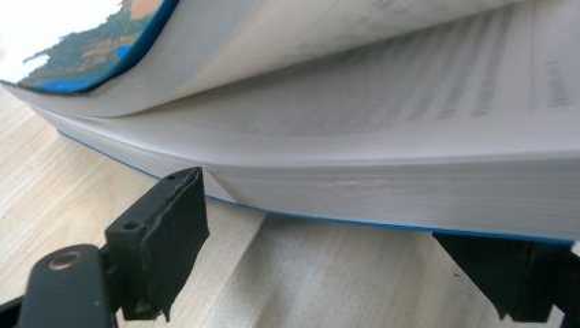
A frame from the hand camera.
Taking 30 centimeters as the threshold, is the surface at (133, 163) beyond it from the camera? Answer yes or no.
No
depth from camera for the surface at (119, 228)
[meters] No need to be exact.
0.06 meters
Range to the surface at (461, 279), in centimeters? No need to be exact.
11 centimeters
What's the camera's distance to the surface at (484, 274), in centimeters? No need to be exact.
7 centimeters
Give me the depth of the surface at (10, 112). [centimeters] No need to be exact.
20 centimeters
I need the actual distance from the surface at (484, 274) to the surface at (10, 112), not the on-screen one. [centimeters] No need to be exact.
28 centimeters
